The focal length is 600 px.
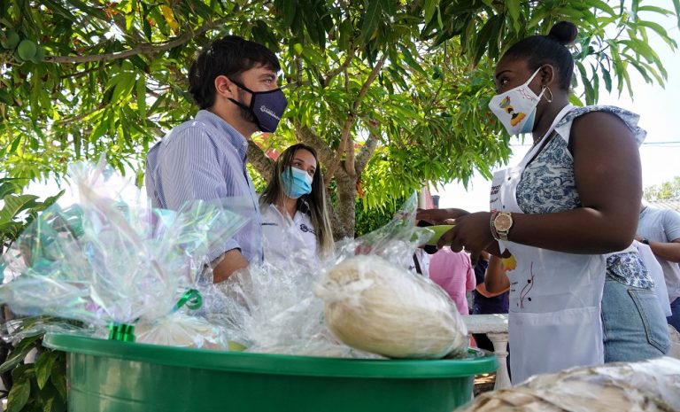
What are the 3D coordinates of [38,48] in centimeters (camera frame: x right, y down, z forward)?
(-115, -60, 230)

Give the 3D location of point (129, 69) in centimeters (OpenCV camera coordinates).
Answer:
(-97, -63, 277)

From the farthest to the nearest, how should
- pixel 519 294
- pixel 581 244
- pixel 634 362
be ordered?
1. pixel 519 294
2. pixel 581 244
3. pixel 634 362

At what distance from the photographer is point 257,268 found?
1047mm

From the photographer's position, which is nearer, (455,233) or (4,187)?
(455,233)

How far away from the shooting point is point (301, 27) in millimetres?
2287

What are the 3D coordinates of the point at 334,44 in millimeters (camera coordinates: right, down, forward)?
(-37, -1031, 3842)

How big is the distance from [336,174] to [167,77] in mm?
2157

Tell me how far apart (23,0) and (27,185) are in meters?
3.33

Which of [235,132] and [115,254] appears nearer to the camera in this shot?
[115,254]

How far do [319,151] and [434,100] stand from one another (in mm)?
980

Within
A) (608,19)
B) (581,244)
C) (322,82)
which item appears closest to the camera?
(581,244)

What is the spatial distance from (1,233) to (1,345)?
0.46 meters

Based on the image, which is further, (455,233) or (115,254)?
(455,233)

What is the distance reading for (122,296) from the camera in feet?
2.64

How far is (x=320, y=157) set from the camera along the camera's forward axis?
15.5ft

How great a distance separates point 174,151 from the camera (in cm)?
168

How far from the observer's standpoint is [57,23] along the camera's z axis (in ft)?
8.76

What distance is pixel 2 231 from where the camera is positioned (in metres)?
2.04

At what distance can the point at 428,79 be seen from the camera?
15.2 feet

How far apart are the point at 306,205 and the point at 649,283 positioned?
7.97ft

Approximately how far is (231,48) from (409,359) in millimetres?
1611

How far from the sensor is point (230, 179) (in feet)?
5.90
